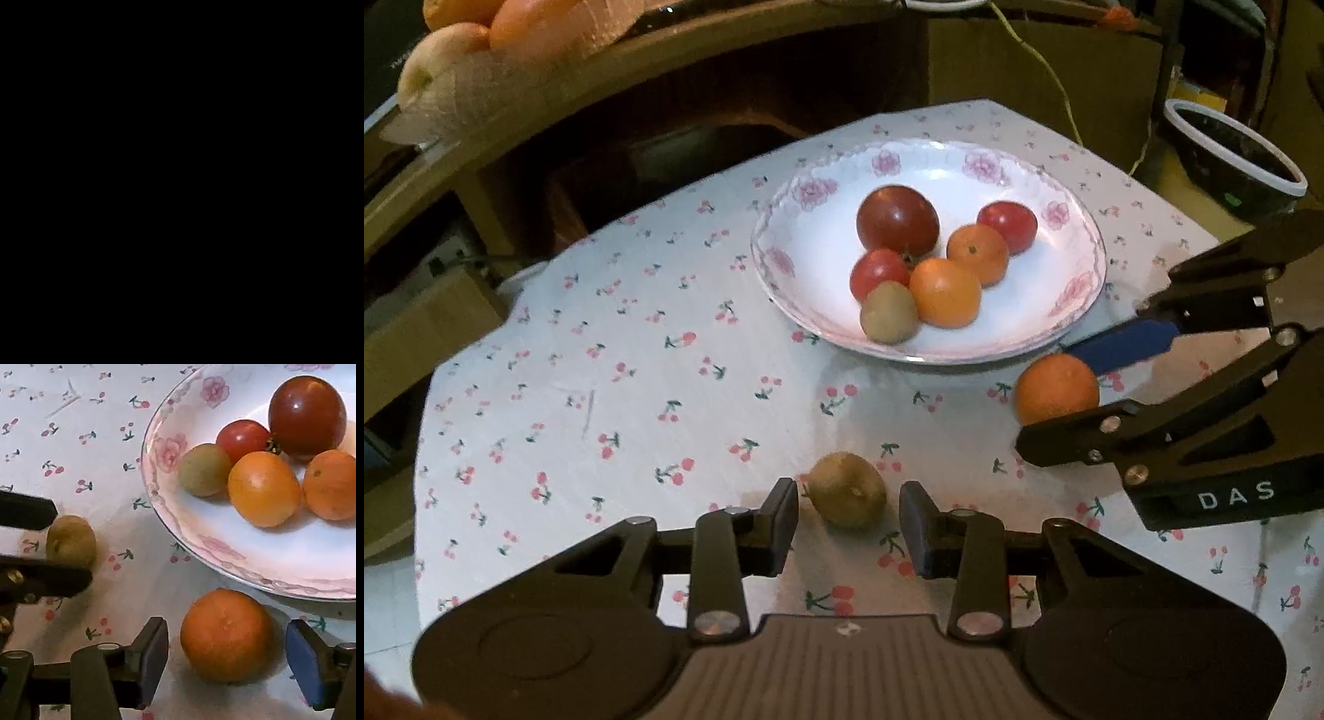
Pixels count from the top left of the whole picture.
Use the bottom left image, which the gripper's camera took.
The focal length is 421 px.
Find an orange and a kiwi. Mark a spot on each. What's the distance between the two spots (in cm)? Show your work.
Orange: pixel (227, 634), depth ~ 14.3 cm
Kiwi: pixel (204, 470), depth ~ 19.2 cm
Offset in the image plane ~ 6.4 cm
Depth offset = 19.2 - 14.3 = 4.9 cm
Distance = sqrt(offset in the image plane**2 + depth offset**2) = sqrt(6.4**2 + 4.9**2) = 8.1 cm
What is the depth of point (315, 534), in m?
0.193
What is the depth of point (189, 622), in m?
0.149
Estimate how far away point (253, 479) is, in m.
0.185
